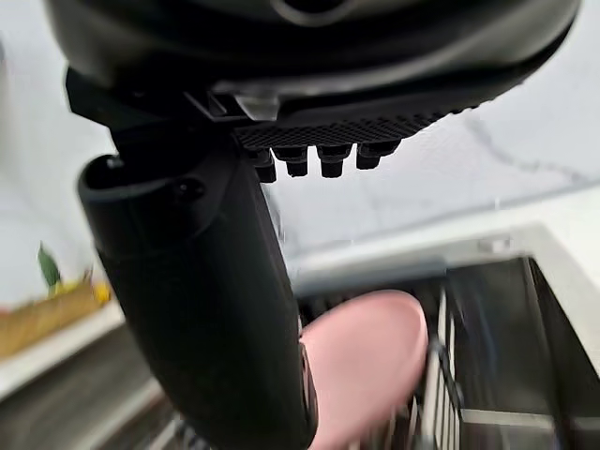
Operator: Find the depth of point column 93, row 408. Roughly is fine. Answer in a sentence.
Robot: It's 55 centimeters away.
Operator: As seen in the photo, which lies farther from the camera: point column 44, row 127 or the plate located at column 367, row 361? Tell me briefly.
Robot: point column 44, row 127
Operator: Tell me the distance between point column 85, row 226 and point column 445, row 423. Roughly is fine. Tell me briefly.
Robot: Best guess: 96 centimeters.
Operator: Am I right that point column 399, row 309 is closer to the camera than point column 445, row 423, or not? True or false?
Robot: False
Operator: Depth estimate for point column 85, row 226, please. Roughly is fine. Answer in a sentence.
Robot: Its depth is about 81 centimeters.
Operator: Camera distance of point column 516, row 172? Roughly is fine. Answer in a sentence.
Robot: It's 38 centimeters away.
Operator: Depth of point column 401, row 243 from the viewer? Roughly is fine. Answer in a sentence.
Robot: It's 42 centimeters away.
